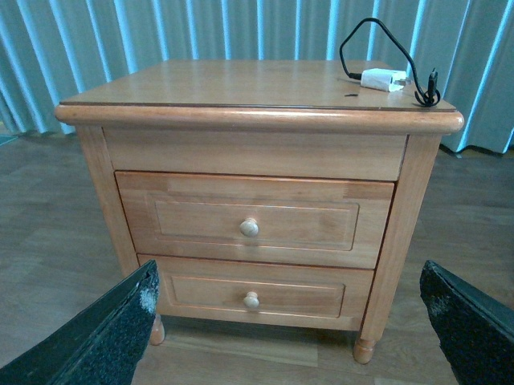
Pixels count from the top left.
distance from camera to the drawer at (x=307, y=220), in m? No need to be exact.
0.44 m.
